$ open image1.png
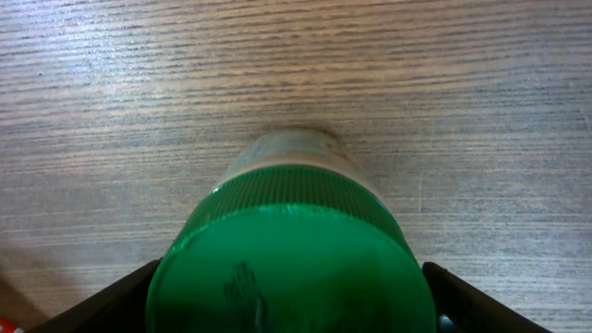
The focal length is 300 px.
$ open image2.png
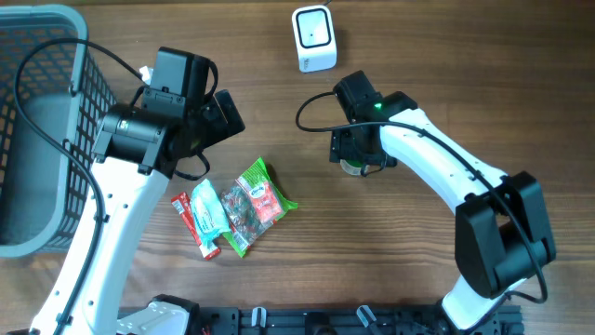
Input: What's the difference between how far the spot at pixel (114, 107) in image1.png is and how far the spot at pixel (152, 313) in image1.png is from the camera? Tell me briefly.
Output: By about 0.073 m.
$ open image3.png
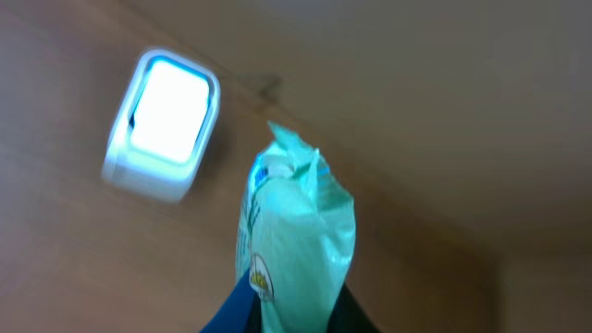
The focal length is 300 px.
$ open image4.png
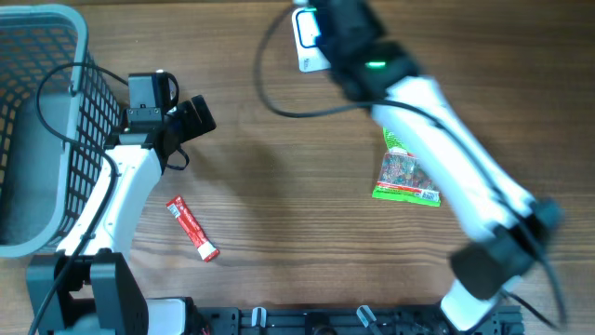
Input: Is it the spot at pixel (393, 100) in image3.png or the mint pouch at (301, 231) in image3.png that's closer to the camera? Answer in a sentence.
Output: It's the mint pouch at (301, 231) in image3.png.
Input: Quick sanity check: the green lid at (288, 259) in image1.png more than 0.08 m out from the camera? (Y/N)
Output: N.
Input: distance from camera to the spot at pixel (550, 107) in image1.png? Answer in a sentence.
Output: I'd say 0.132 m.
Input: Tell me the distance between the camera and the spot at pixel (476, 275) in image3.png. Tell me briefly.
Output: 0.687 m from the camera.
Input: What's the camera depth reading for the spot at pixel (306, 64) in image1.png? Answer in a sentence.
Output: The spot at pixel (306, 64) in image1.png sits about 0.130 m away.
